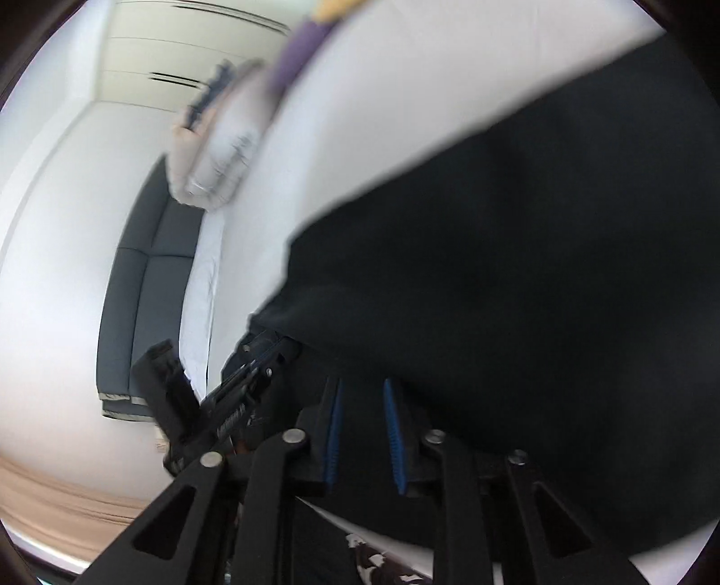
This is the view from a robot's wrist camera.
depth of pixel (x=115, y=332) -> around 103.9cm
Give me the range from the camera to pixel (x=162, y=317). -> around 123.2cm
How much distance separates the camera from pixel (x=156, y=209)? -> around 132.7cm
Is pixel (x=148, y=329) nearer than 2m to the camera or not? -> yes
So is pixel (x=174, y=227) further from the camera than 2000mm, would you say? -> no
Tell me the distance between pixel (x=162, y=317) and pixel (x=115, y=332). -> around 29.2cm
